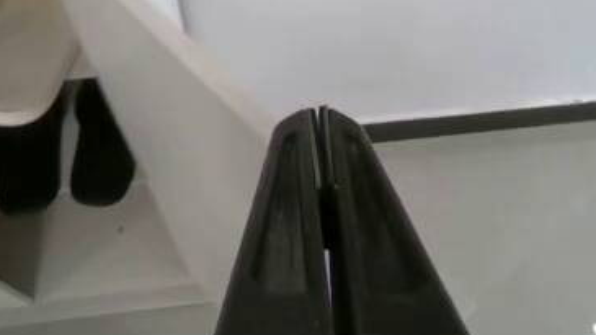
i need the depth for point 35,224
0.860 meters
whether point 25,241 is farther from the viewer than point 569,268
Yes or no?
No
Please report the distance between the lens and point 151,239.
0.858 meters
